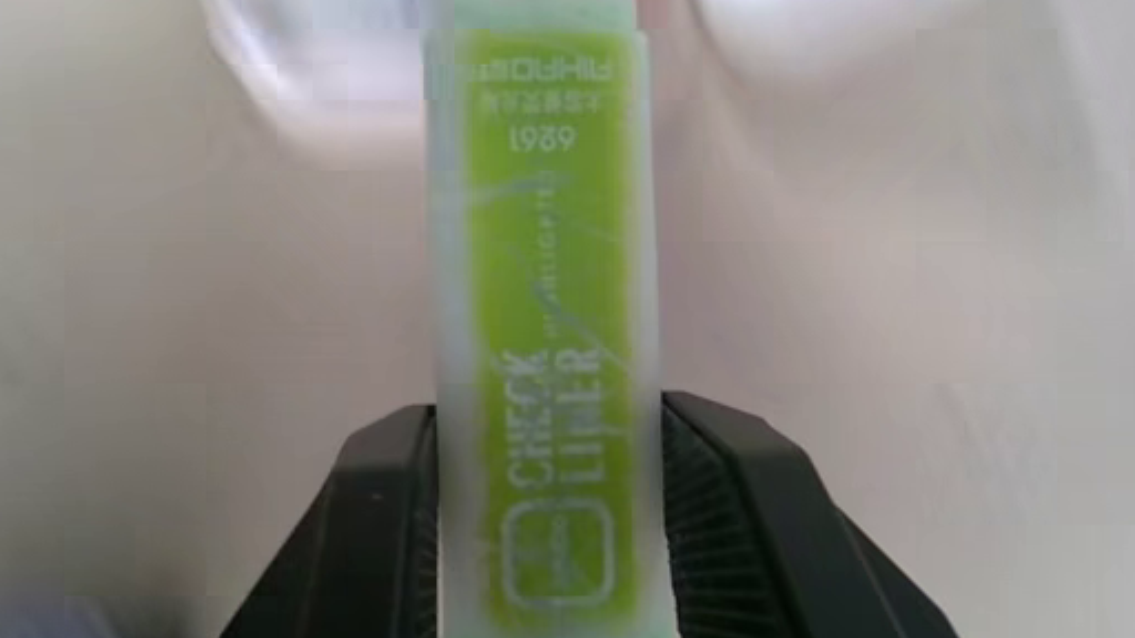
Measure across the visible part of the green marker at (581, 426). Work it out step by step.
Real size: about 2.3 cm
Edge pixels: (443, 430), (660, 424)
Apparent size = sqrt((660 - 443)^2 + (430 - 424)^2) = 217 px
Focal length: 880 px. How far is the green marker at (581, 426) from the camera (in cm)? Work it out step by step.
Depth = focal length * real size / apparent size = 880 * 2.3 / 217 = 9.3 cm
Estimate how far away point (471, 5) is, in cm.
9.4
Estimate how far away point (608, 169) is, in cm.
9.3
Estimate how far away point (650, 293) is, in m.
0.10
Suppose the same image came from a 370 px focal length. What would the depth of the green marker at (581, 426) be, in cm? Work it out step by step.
Depth = focal length * real size / apparent size = 370 * 2.3 / 217 = 3.9 cm
